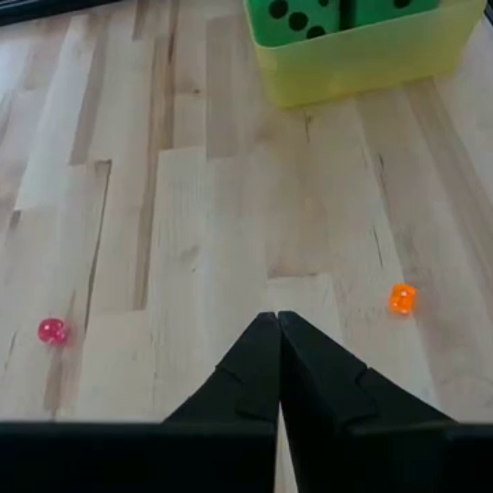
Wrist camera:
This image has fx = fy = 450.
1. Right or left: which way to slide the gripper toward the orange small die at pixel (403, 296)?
Right.
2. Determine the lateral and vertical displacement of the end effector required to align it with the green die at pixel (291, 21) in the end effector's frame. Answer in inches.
1 in right and 4 in up.
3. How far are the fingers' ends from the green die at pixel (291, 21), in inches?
Approx. 13 in.
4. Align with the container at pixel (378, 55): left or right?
Right.
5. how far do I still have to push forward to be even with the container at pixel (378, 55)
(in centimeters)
Approx. 29 cm.
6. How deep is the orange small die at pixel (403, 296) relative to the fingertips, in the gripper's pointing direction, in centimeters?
Approx. 15 cm.
